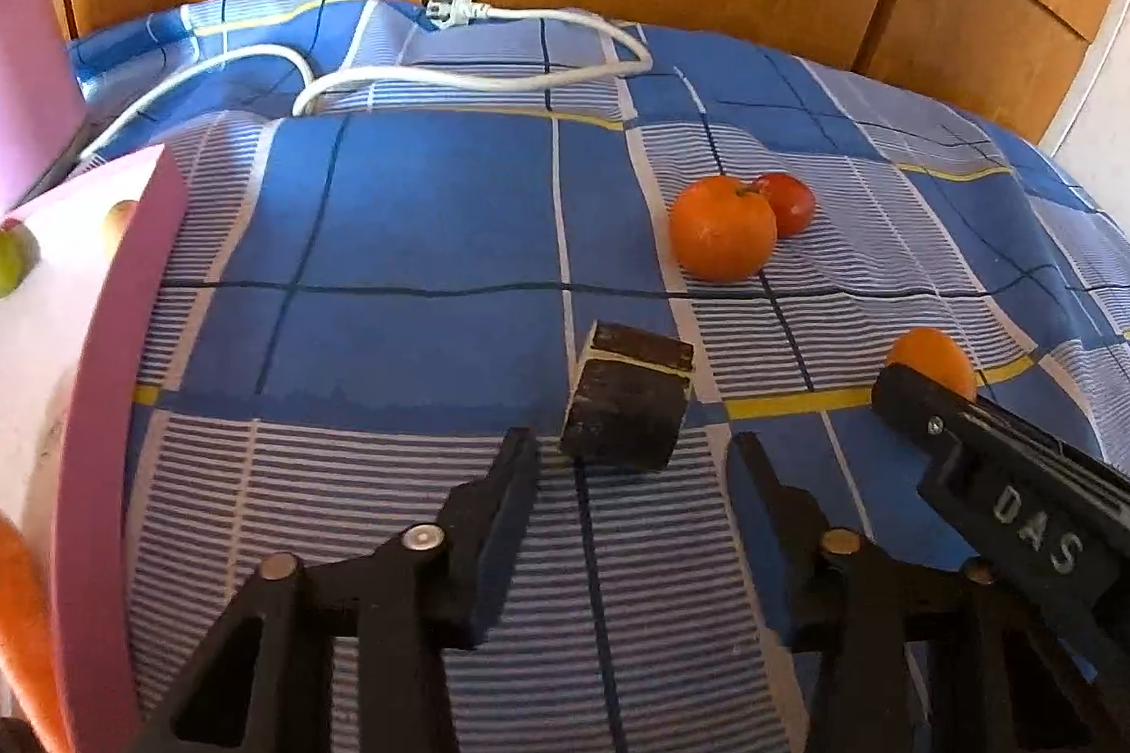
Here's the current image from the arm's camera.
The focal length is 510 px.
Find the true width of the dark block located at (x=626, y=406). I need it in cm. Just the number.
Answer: 2.6
